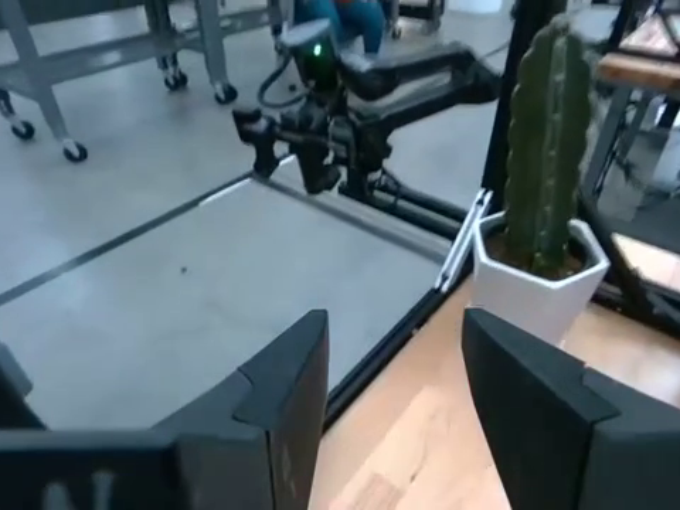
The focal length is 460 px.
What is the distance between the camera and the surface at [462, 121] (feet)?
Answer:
9.6 feet
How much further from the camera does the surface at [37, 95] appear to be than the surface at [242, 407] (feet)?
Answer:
8.7 feet
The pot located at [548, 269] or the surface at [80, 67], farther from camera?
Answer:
The surface at [80, 67]
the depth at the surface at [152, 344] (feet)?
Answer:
5.4 feet
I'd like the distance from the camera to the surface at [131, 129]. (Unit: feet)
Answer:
10.3 feet
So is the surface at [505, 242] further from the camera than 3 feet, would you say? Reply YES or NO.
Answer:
NO
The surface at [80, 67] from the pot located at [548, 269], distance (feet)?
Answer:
10.9 feet
